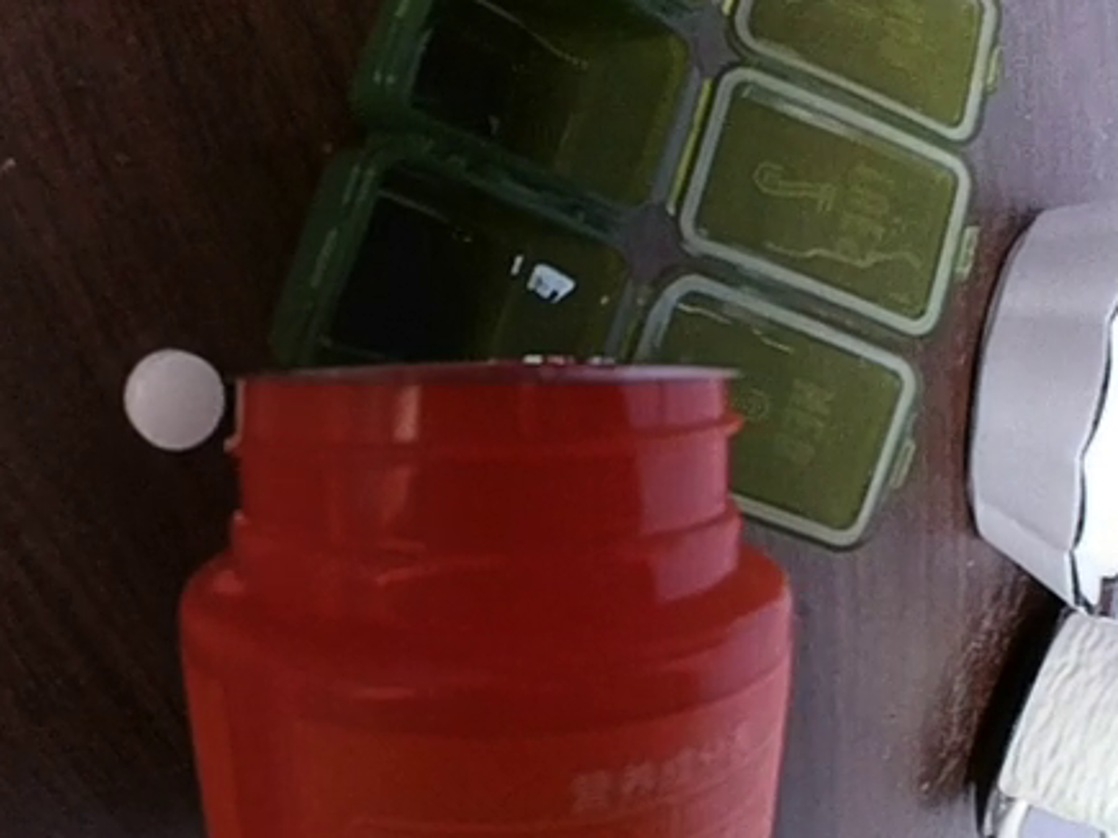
Which horizontal direction in the frame leads the orange-red bottle to the small round white pill?
Left

The small round white pill is fixed in place. Closer to the camera or farther from it: which way does the orange-red bottle have to go to reach it?
Farther

Starting at the orange-red bottle in the picture, would you move down or up to reach the small round white pill?
Up

